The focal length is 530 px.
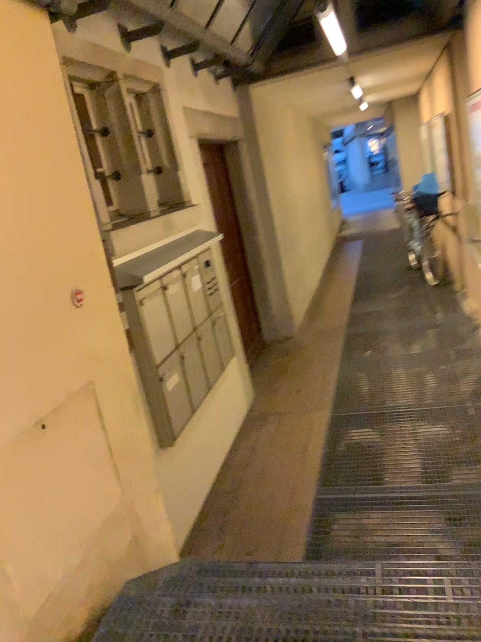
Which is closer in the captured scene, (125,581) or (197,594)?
(197,594)

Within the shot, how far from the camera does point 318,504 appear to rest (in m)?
2.88

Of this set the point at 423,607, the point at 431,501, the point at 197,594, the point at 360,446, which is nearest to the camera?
the point at 423,607

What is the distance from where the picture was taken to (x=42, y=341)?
1715 mm

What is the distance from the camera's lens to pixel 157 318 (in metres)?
2.70

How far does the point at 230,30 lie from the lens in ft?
11.5

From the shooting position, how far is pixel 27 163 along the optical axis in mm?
1729

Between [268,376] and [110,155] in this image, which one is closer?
[110,155]

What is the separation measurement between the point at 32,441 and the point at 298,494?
1802 millimetres

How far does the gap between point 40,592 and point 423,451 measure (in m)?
2.32

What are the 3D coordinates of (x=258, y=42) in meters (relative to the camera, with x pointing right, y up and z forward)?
(0.15, 2.19, 4.28)

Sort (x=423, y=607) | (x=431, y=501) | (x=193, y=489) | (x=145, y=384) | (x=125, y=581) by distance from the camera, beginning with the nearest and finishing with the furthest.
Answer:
(x=423, y=607)
(x=125, y=581)
(x=145, y=384)
(x=431, y=501)
(x=193, y=489)

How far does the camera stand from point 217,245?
362 centimetres

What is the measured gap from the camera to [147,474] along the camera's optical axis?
2215mm

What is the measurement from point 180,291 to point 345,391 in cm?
188

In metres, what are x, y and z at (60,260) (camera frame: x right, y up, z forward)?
(-0.63, 0.19, 1.86)

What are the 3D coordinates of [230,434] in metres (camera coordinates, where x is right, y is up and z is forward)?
(-0.06, -0.84, 3.71)

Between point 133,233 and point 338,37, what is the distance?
210 cm

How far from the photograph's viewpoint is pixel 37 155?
178 cm

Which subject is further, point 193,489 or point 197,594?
point 193,489

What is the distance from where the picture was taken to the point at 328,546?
92.9 inches

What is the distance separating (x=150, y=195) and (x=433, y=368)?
261 cm

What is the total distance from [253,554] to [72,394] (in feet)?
4.38
